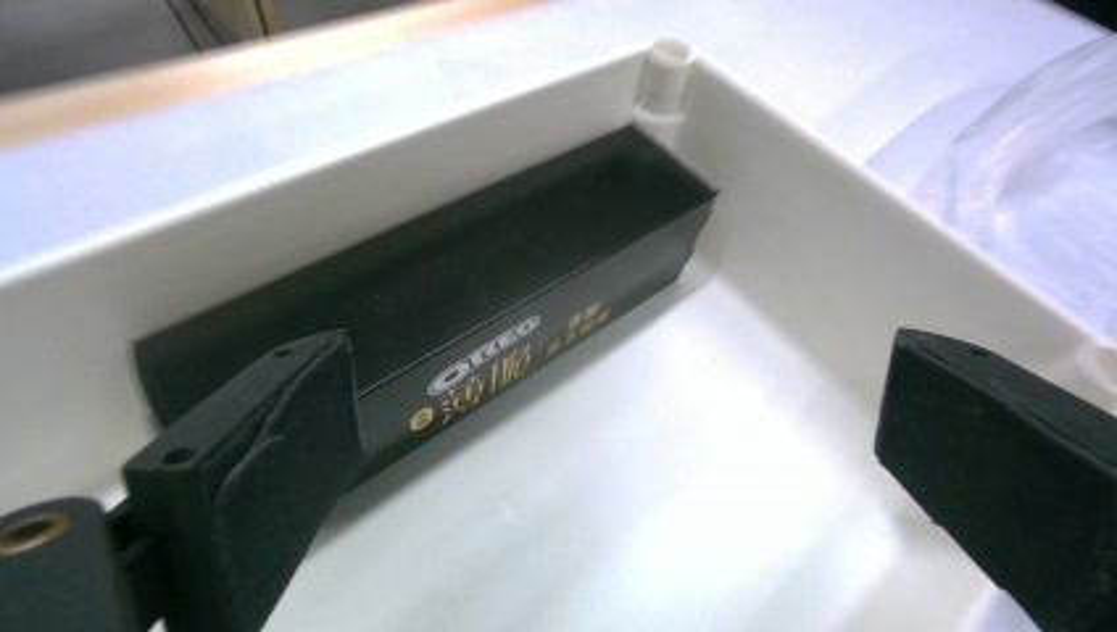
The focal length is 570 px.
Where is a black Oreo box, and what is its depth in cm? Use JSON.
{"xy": [435, 317], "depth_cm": 16.8}
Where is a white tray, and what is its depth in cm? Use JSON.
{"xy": [794, 251], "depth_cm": 22.3}
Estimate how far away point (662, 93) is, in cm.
22.7
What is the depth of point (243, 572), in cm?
6.4
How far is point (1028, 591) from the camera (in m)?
0.069
